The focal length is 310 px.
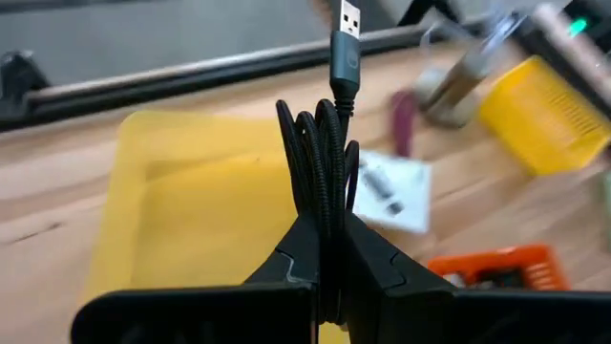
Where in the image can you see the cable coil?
(324,217)

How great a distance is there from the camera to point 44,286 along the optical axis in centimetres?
26.7

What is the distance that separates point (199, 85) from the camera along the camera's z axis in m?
0.381

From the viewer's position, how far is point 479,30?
542 mm

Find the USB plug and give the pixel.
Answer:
(347, 21)

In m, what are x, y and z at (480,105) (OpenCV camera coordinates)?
(0.257, -0.103, 0.455)

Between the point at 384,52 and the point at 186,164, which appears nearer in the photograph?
the point at 186,164

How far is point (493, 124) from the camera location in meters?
0.456

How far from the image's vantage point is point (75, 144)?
0.318m

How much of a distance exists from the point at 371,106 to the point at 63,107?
36.5 cm

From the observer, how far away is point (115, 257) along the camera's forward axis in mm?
283

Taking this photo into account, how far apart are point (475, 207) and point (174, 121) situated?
15.20 inches

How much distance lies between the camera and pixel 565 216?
0.422 metres

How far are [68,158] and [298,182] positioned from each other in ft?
1.043

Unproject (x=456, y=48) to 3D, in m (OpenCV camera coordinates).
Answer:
(0.256, -0.217, 0.526)

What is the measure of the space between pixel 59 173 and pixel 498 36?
657 millimetres

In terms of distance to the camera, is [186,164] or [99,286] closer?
[99,286]

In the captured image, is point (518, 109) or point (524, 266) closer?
point (524, 266)

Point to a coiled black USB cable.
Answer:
(324, 162)

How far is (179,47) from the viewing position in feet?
4.922
